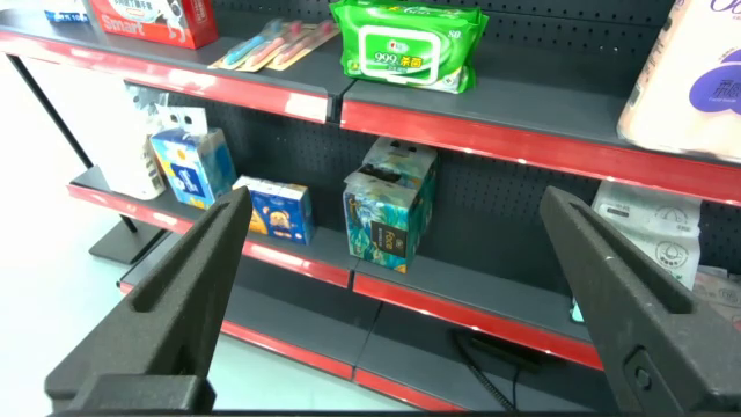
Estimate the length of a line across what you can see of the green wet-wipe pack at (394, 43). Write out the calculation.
Physical size ≈ 17.8 cm
Opposite edges: (343, 39), (472, 51)
Size in pixels = √((472 − 343)² + (51 − 39)²) = 130 px
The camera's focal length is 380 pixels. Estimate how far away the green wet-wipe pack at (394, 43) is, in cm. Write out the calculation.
Depth = focal length × physical size ÷ size in pixels = 380 × 17.8 ÷ 130 = 52.0 cm
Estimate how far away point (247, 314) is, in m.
1.074
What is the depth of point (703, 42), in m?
0.370
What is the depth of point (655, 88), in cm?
41.0
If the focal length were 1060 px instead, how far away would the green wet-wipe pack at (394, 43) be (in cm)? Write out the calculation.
Depth = focal length × physical size ÷ size in pixels = 1060 × 17.8 ÷ 130 = 145.1 cm
